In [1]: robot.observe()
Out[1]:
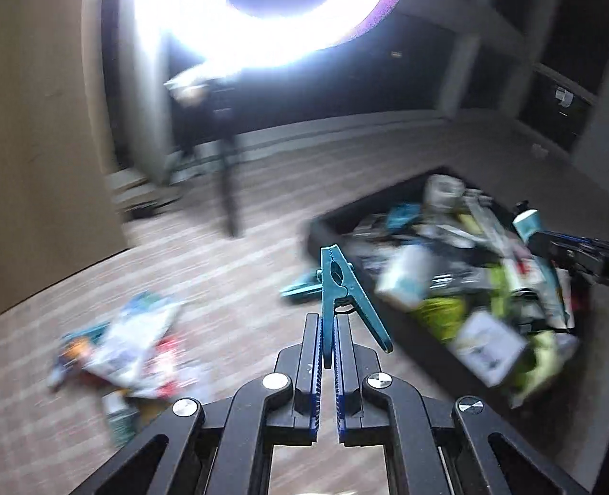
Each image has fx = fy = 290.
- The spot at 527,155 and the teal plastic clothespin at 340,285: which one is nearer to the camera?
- The teal plastic clothespin at 340,285.
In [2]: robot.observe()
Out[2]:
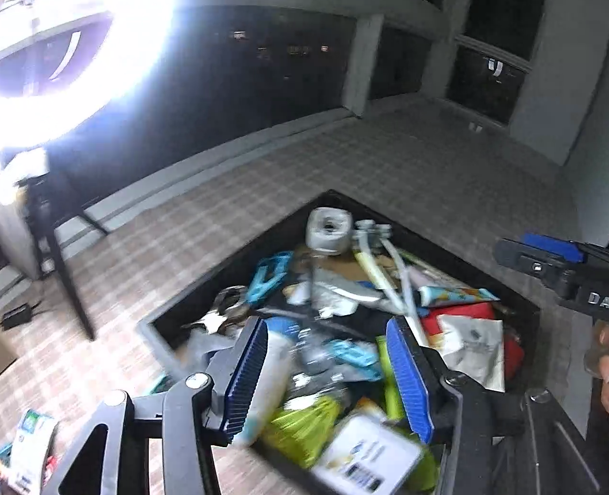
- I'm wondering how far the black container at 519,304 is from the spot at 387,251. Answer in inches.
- 7.3 inches.
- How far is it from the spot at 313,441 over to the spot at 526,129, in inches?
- 59.5 inches.
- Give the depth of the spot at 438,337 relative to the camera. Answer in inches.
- 9.9 inches.
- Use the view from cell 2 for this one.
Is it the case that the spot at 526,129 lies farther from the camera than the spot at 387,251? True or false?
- True.
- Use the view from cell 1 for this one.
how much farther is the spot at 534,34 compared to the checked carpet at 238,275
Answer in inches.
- 19.4 inches.
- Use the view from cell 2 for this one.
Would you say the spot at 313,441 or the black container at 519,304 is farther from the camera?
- The black container at 519,304.
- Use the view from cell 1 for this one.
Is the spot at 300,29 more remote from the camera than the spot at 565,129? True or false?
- False.
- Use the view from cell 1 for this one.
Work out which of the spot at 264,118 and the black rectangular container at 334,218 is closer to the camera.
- The black rectangular container at 334,218.
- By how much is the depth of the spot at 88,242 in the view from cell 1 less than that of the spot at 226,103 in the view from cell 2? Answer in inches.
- 8.9 inches.
